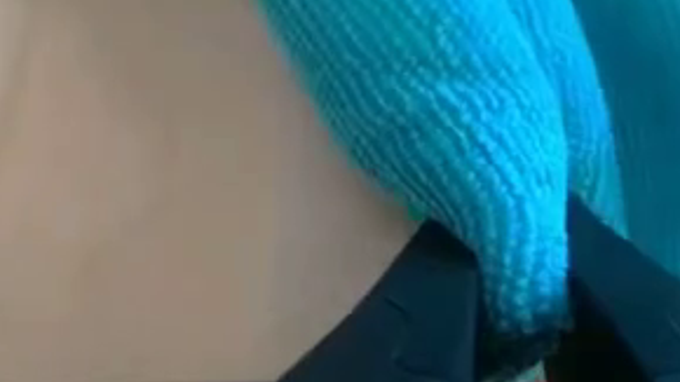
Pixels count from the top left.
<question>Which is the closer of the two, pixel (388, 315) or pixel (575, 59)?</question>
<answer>Pixel (388, 315)</answer>
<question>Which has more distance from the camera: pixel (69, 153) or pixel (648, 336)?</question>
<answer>Pixel (69, 153)</answer>
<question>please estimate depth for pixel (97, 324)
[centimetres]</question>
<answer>11.9 cm</answer>
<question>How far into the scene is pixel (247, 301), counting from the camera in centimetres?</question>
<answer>11.6 cm</answer>
